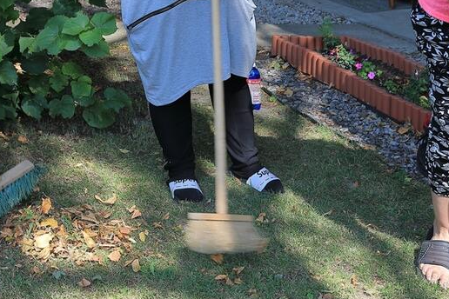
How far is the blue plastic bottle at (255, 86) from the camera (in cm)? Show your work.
Opposite edges: (253, 66), (257, 111)
Actual size ≈ 26.2 cm
Size in the image = sqrt((257 - 253)^2 + (111 - 66)^2) = 45 px
Focal length ≈ 830 px
Depth = focal length * actual size / size in the image = 830 * 26.2 / 45 = 483.2 cm
